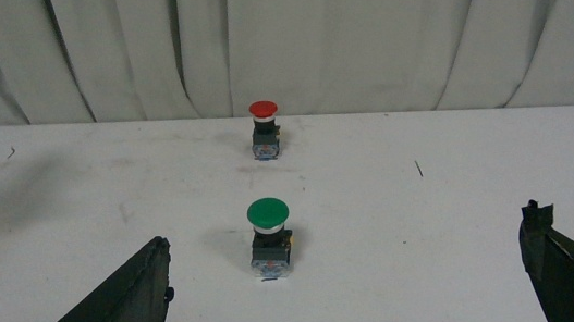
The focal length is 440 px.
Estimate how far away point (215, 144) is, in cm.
65.4
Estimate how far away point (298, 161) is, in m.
0.608
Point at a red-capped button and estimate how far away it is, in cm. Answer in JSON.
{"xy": [261, 109], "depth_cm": 58.4}
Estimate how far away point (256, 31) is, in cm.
62.2
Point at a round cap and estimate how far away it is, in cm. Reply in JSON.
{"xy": [268, 212], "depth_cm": 39.9}
